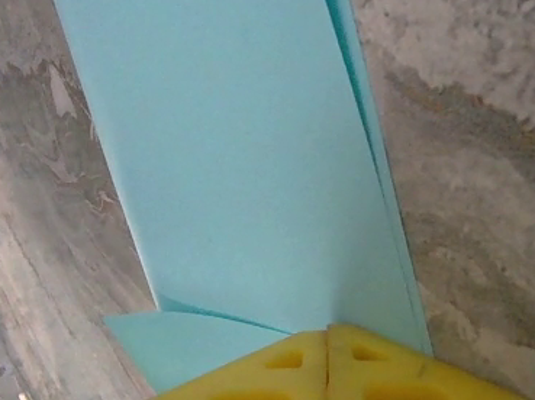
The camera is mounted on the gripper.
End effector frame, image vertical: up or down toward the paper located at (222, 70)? up
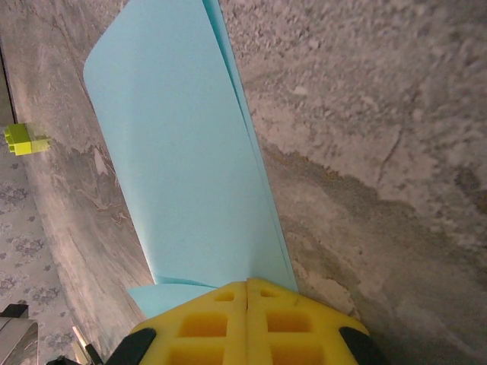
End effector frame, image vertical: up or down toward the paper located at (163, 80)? up
